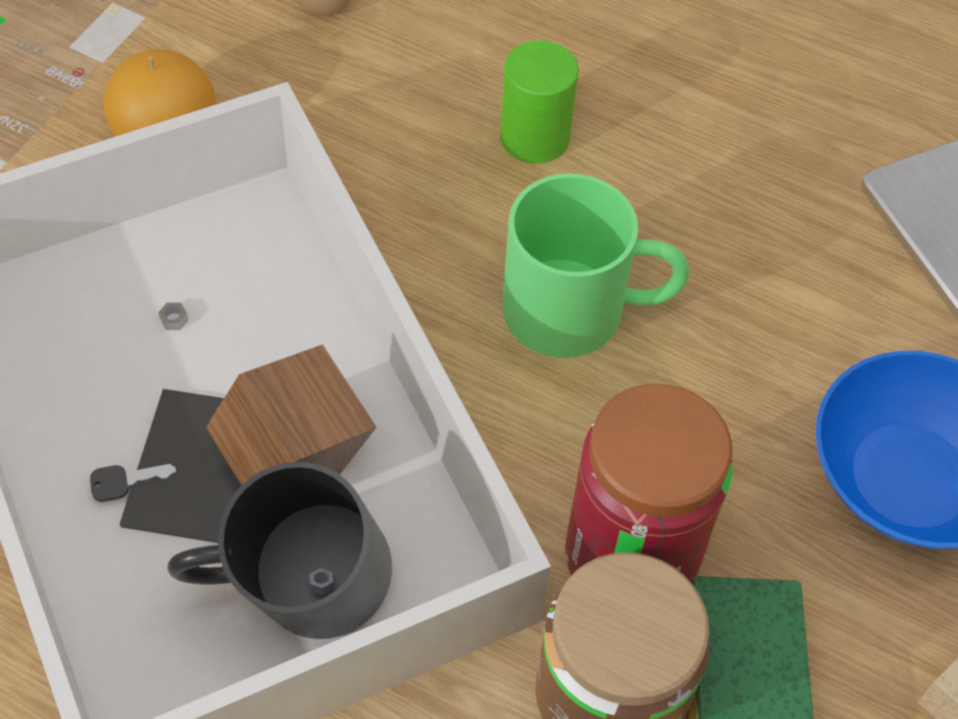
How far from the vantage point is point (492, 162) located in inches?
41.79

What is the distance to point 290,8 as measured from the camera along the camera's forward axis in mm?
1136

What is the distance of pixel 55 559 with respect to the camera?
885 millimetres

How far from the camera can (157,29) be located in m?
1.120

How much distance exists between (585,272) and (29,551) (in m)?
0.358

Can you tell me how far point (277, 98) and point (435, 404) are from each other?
9.59 inches

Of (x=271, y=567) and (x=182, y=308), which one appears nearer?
(x=271, y=567)

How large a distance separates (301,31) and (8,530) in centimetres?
46.9

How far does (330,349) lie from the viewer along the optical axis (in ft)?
3.181

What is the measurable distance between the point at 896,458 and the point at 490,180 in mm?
330

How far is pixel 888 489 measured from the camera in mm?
927

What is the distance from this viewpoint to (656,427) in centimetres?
79.1

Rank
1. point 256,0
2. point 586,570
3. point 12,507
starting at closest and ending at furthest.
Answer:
point 586,570 < point 12,507 < point 256,0

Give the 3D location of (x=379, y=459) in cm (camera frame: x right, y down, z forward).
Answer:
(-6.0, 6.1, 92.8)

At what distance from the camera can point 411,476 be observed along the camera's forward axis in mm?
922

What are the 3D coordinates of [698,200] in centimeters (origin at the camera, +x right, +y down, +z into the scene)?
(15.1, -11.0, 104.9)

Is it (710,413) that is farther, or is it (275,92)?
(275,92)
